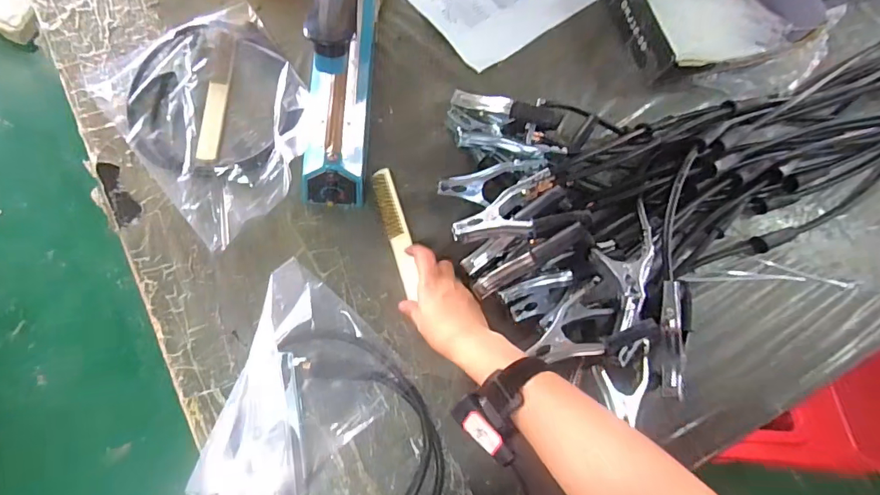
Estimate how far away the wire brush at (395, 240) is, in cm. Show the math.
Edge pixels: (377, 170), (417, 297)
Real size across the line of sight ≈ 16.4 cm
Size in pixels = √((417 − 377)² + (297 − 170)²) = 133 px
Focal length ≈ 470 px
Distance from the camera = focal length × real size ÷ size in pixels = 470 × 16.4 ÷ 133 = 58.0 cm
